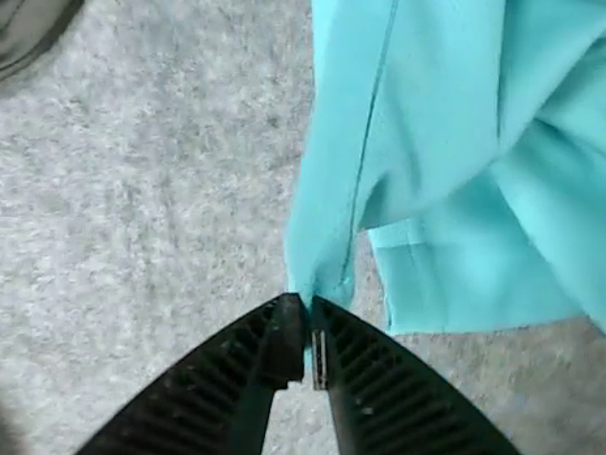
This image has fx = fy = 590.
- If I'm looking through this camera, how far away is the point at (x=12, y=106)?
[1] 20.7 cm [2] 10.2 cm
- [1] 20.7 cm
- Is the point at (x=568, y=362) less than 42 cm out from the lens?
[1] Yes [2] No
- [1] Yes
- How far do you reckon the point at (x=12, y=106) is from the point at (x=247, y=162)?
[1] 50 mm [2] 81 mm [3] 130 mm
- [2] 81 mm
